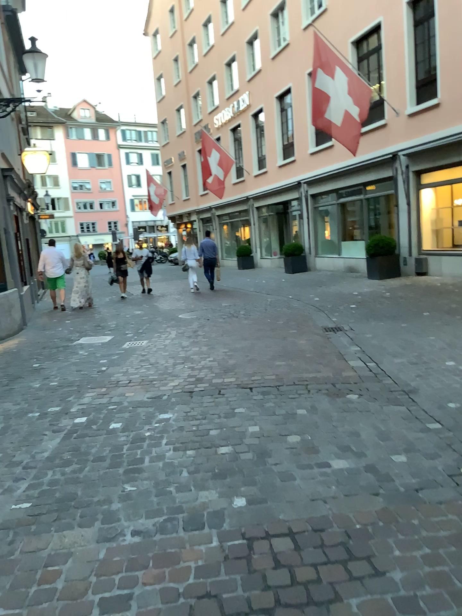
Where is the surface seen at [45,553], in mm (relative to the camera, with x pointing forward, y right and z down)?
(2285, -822, 1125)

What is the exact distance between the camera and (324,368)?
4984mm

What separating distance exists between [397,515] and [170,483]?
1191 mm

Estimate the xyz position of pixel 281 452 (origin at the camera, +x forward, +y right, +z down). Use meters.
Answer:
(3.14, 0.32, 0.93)

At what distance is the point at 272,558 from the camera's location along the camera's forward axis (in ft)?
6.92

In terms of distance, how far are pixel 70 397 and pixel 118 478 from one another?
6.44 feet

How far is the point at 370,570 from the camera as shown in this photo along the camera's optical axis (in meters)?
1.99

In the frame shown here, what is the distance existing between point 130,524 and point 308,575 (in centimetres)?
91

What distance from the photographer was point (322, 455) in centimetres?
307

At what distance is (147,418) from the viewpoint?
3.93m

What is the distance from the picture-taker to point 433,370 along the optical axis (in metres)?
4.60

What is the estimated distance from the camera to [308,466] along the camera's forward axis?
9.59ft

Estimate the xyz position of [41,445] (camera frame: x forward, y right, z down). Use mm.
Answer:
(3607, -1331, 1013)

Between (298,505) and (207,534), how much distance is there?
48 cm

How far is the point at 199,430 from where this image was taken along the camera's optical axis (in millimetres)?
3592

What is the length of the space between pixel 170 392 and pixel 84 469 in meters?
1.53

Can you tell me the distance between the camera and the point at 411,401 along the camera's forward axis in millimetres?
3867
